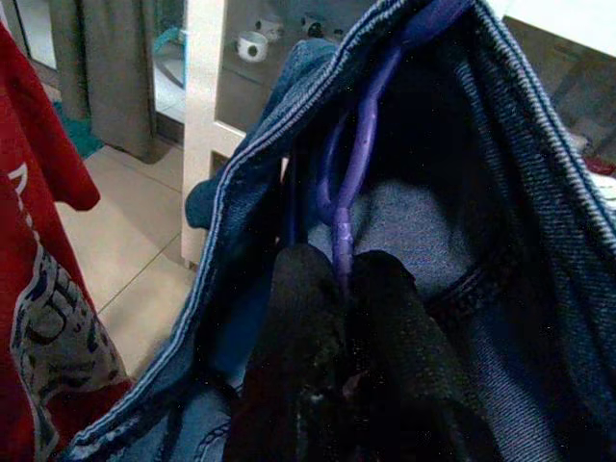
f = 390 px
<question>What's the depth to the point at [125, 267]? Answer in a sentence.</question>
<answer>It's roughly 93.2 cm from the lens.</answer>
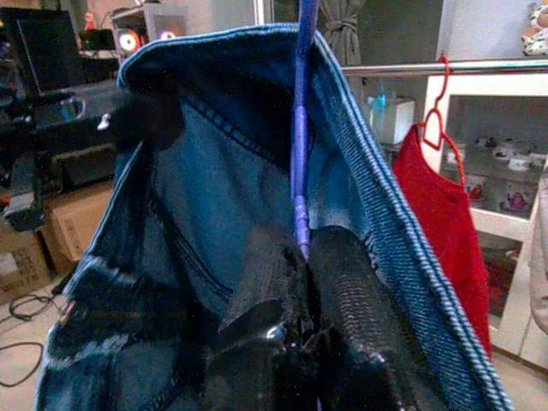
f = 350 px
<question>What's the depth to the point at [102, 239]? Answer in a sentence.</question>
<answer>It's roughly 18.4 cm from the lens.</answer>
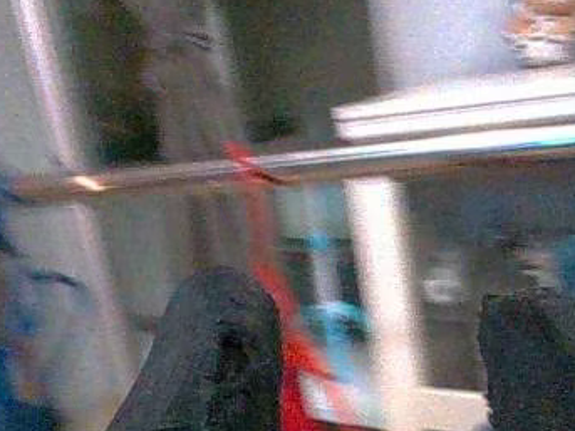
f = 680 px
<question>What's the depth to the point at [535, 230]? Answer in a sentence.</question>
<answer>It's roughly 84.0 cm from the lens.</answer>
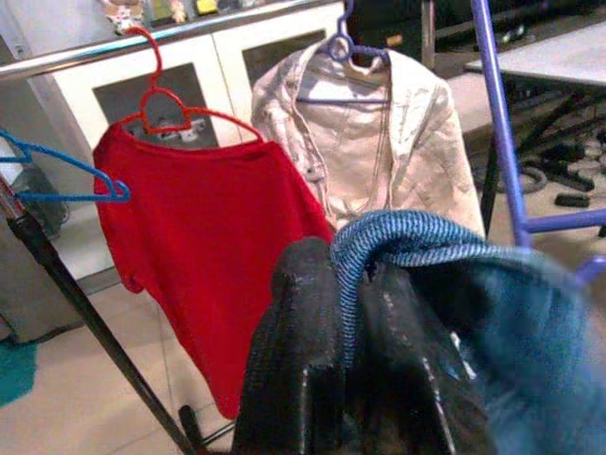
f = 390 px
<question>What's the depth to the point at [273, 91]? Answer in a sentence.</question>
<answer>It's roughly 62.0 cm from the lens.</answer>
